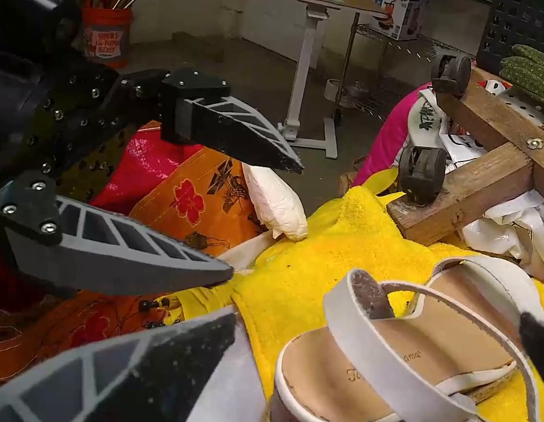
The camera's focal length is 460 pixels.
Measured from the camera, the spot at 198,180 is 43 cm away.
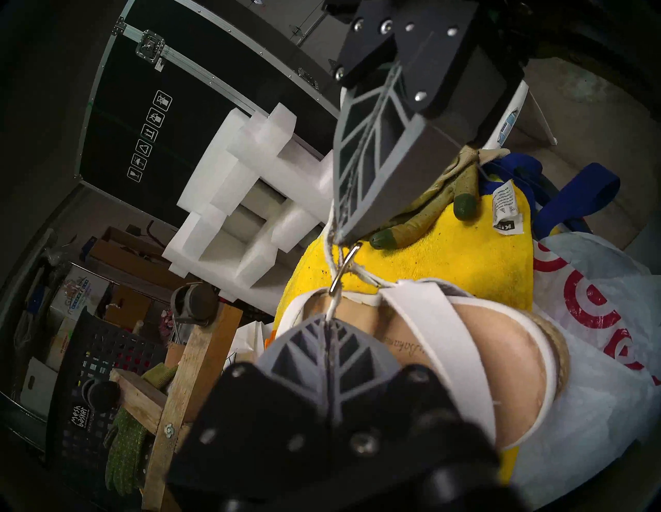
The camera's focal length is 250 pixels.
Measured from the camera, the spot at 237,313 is 33 cm away.
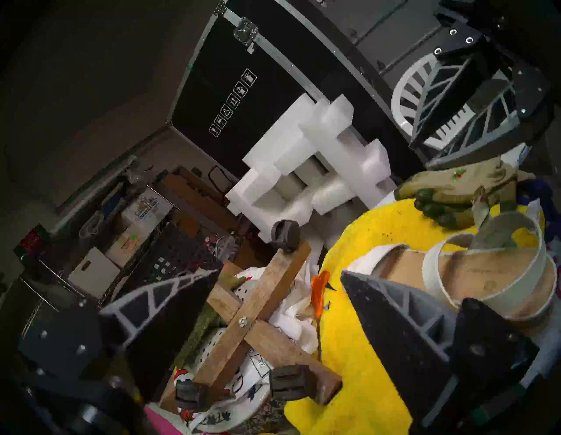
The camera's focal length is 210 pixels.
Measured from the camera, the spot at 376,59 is 229 cm away.
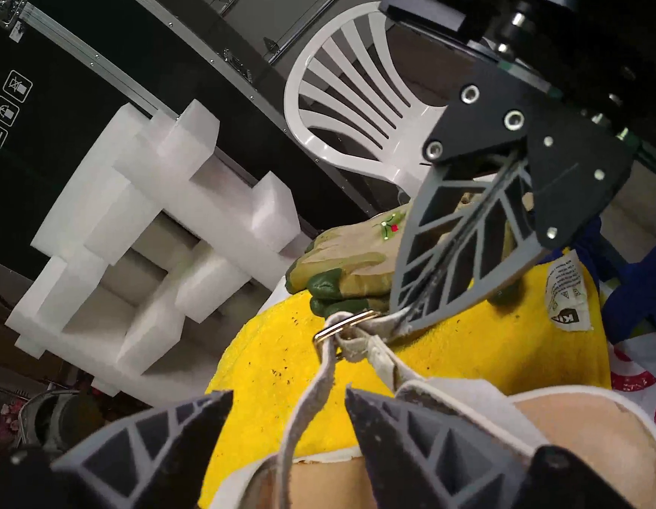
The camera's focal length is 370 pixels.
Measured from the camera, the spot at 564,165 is 10 cm away.
